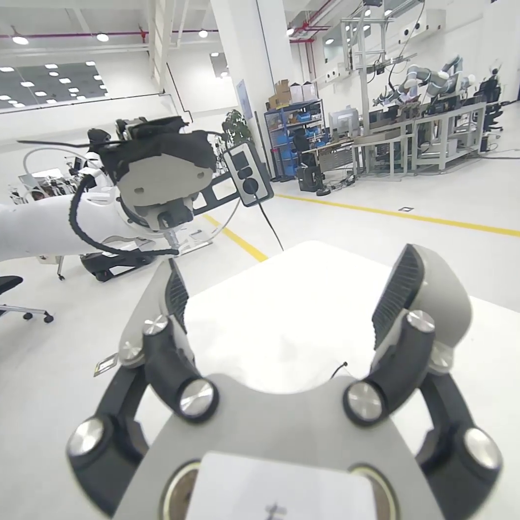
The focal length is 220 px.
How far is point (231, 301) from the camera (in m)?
0.558
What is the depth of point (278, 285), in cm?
57.9
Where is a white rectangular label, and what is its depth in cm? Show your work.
Position in the image: (234, 487)
Edge pixels: (195, 486), (371, 486)
Size in the image = 371 - 195 = 176 px
Real size ≈ 3.4 cm
Distance = focal length · real size / size in the image = 220 · 3.4 / 176 = 4.2 cm
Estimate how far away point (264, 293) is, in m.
0.563
